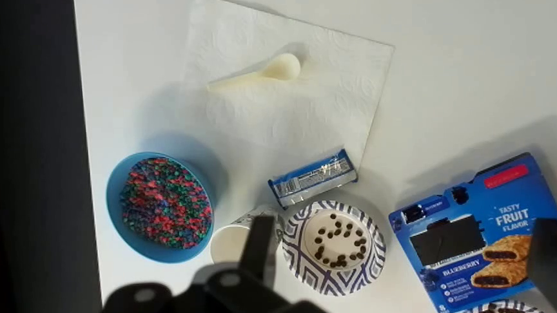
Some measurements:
The spot at 69,284 and the napkin @ 347,104 differ in depth, and the closer of them is the napkin @ 347,104.
The 3D distance between the napkin @ 347,104 and the blue bowl @ 118,210 comes to 393 millimeters.
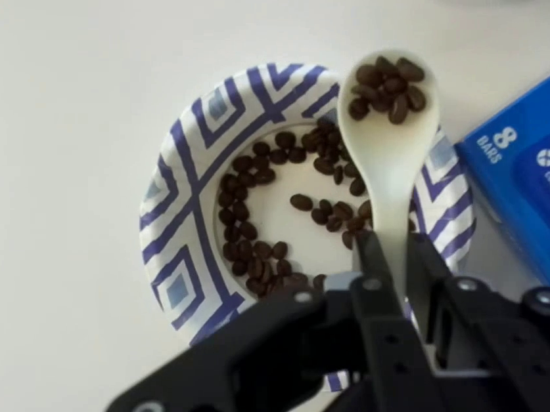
The white spoon @ 383,144 and the spot at 472,109 differ in depth, and the closer of them is the white spoon @ 383,144.
The 3D distance between the white spoon @ 383,144 and the spot at 234,165 comes to 93 millimeters.
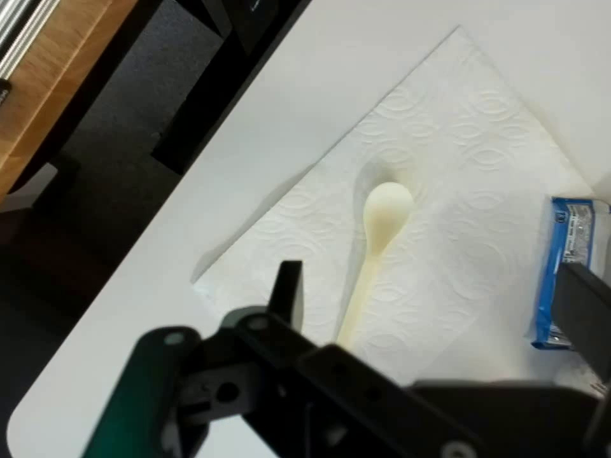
The spoon @ 389,208 and the spot at 66,165 differ in depth, and the closer of them is the spoon @ 389,208.
The 3D distance between the spoon @ 389,208 and the paper towel @ 470,210 comes to 67 millimeters.
